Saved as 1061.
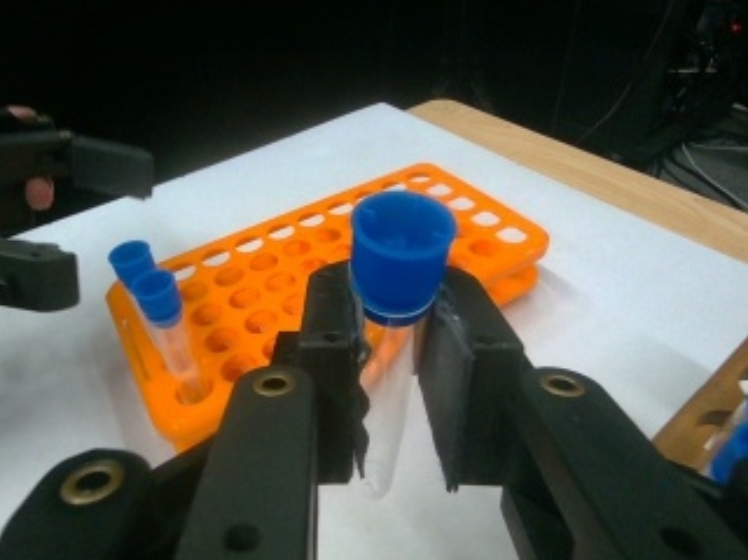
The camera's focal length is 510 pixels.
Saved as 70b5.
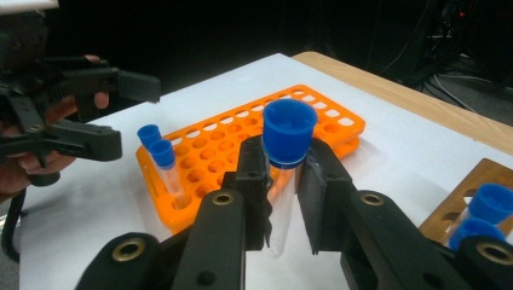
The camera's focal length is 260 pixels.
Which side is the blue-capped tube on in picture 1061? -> left
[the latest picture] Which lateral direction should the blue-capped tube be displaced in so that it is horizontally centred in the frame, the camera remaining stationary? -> right
